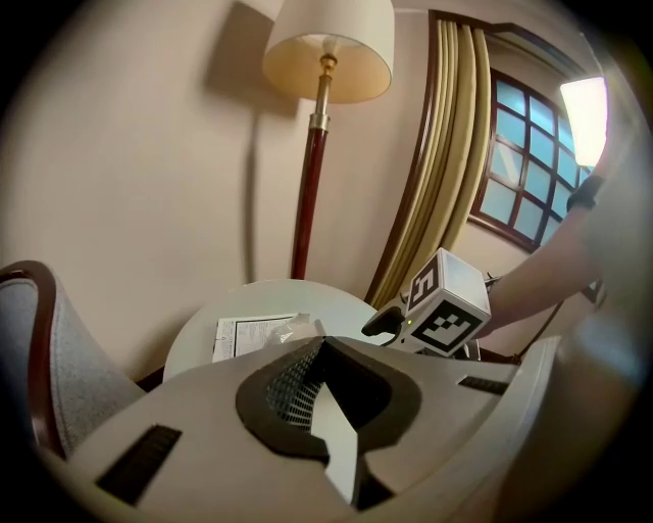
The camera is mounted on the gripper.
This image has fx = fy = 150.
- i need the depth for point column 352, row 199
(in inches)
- About 29.4 in from the camera.
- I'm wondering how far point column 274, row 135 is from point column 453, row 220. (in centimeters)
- My estimate is 88.6 cm.
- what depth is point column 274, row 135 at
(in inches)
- I'd estimate 22.2 in.
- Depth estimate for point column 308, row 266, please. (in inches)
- About 39.7 in.
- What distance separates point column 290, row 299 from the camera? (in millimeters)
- Maybe 396 mm.
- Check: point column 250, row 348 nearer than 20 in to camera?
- Yes.
